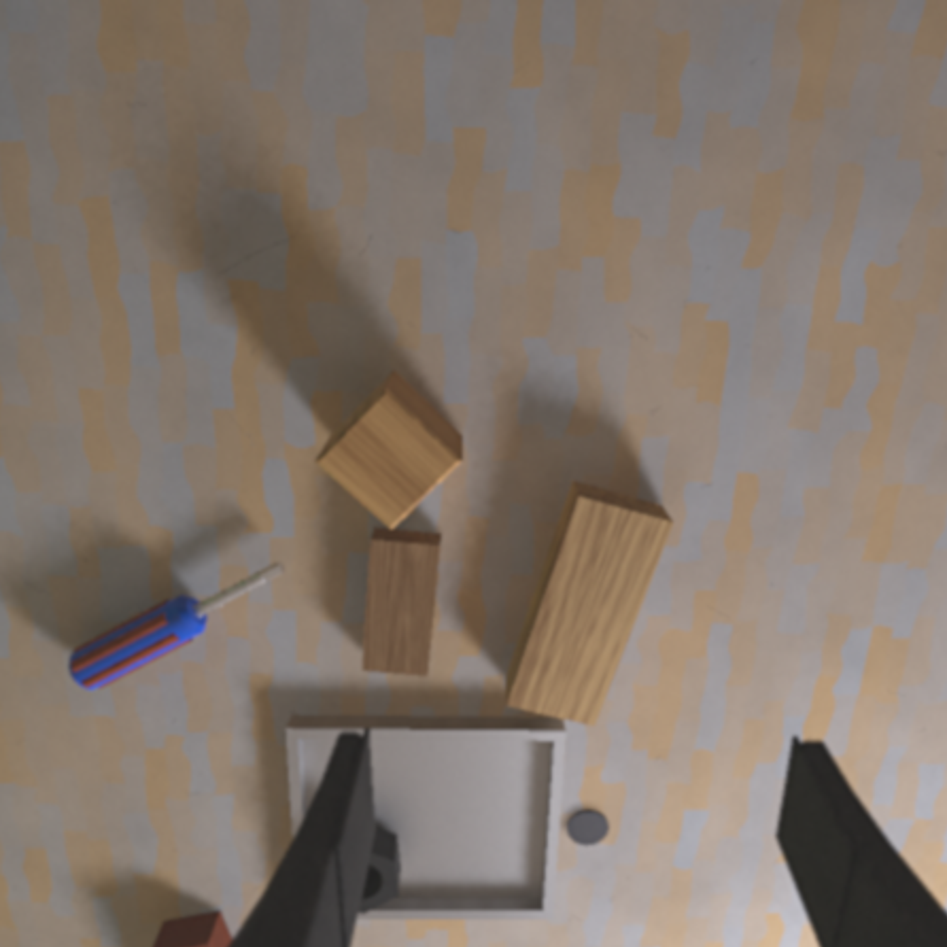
Along the direction of approach, how far does the tray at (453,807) lie ahead of the tips?
Options: 4.1 inches | 6.5 inches | 16.6 inches | 10.4 inches

10.4 inches

What is the remaining forward travel for the fingers to reach the screwdriver?
Options: 9.6 inches | 5.2 inches

9.6 inches

in gripper frame, up/down to the coin?
Options: down by 9.9 inches | up by 9.9 inches

down by 9.9 inches

From the wrist camera view, is point (841,28) on the gripper's left side?
Options: Yes | No

No

Is the gripper more to the left than the block at (587,604) is?
Options: No | Yes

Yes

How far forward must the end effector still travel before its fingertips draw level with the block at (391,451)?
Options: 9.1 inches | 13.3 inches | 19.5 inches | 6.2 inches

9.1 inches

